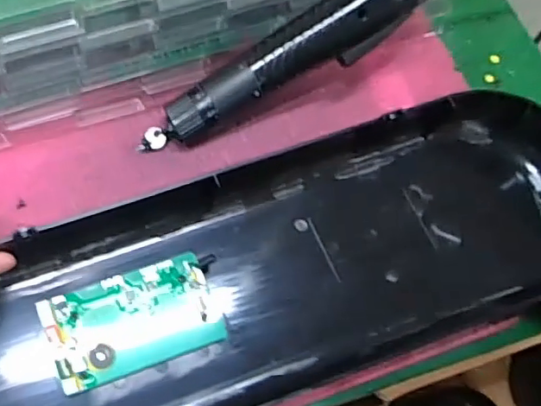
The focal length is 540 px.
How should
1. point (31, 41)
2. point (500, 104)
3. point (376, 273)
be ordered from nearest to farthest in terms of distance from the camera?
point (31, 41)
point (376, 273)
point (500, 104)

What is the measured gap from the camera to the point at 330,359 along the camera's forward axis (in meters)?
0.354

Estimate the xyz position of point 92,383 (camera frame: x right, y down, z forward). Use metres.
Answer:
(-0.106, 0.108, 0.303)

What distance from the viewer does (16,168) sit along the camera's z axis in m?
0.353

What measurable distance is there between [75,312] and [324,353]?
160 mm

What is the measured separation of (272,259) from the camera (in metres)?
0.370

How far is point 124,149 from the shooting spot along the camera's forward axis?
0.384 meters

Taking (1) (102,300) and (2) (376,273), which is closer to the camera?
(1) (102,300)

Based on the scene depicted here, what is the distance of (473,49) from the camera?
1.679 ft

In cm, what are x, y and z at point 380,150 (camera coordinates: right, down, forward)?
(7.3, -3.4, 42.6)

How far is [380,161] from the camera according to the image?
1.386ft

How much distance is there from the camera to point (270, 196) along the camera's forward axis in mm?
391

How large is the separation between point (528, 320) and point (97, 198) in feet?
0.999

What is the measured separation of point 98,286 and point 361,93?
9.83 inches

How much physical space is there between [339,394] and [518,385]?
0.696 meters

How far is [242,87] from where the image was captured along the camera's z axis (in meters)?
0.380

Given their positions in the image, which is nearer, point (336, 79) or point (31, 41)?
point (31, 41)

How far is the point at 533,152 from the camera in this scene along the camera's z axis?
436 millimetres

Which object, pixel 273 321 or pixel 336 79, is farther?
pixel 336 79

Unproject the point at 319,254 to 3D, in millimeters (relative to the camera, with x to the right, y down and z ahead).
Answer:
(29, 36, 383)

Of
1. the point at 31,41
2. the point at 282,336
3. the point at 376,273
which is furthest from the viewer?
the point at 376,273

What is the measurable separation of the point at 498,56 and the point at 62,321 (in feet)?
1.334

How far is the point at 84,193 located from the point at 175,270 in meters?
0.085
